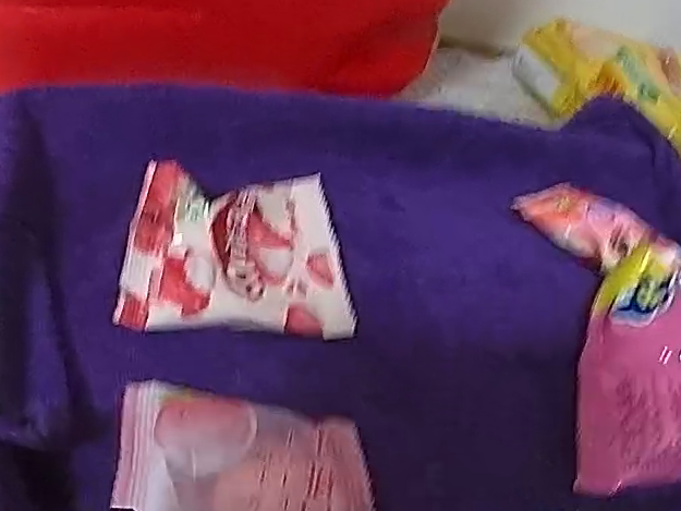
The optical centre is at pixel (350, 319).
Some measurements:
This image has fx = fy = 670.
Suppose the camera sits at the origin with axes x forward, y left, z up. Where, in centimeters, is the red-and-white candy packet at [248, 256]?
[22.7, 3.2, 3.1]
